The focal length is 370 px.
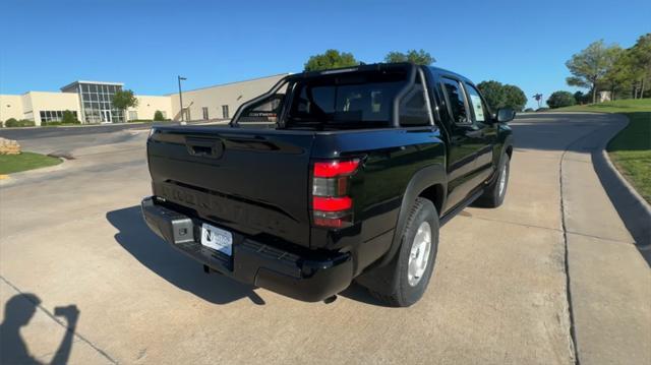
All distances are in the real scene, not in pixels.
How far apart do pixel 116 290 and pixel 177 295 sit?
0.56 metres

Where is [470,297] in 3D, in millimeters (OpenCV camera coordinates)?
(1152, 914, 2961)

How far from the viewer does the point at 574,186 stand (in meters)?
6.78

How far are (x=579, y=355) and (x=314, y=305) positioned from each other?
175cm

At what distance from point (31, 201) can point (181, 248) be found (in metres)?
5.34

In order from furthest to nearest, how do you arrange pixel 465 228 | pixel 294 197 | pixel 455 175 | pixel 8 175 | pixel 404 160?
pixel 8 175 → pixel 465 228 → pixel 455 175 → pixel 404 160 → pixel 294 197

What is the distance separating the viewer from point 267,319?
106 inches

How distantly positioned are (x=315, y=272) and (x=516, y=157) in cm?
1012

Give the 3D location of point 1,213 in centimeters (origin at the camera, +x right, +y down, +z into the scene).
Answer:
(-492, 46, 566)

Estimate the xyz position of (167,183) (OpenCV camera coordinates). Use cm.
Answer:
(-127, 1, 299)

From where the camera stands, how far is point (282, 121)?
3912 mm

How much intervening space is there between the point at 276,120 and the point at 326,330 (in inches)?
93.8

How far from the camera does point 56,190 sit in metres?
7.25

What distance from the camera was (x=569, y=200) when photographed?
579 cm

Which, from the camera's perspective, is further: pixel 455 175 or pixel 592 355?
pixel 455 175

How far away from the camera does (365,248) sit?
7.14 ft

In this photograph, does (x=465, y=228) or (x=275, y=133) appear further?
(x=465, y=228)

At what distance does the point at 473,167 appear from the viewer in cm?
397

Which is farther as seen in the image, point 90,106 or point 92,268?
point 90,106

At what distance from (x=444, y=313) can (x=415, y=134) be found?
1335mm

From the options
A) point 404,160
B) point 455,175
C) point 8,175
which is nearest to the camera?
point 404,160

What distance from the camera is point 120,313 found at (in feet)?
9.18

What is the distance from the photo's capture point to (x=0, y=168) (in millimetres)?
9812
